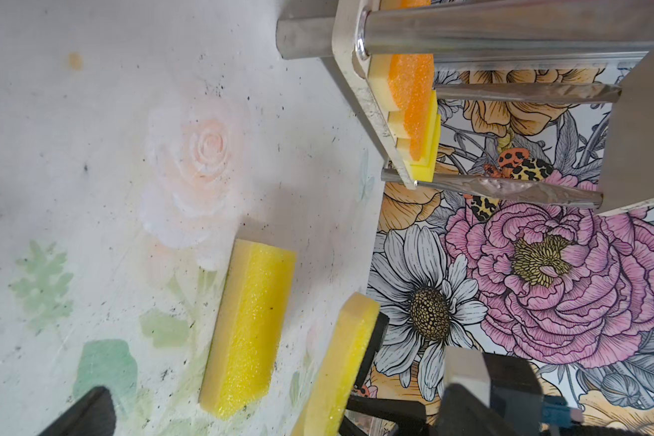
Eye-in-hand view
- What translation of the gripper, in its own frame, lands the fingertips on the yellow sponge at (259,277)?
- 1.6 centimeters left, 5.8 centimeters down, 13.6 centimeters forward
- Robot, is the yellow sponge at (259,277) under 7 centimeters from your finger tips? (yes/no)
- no
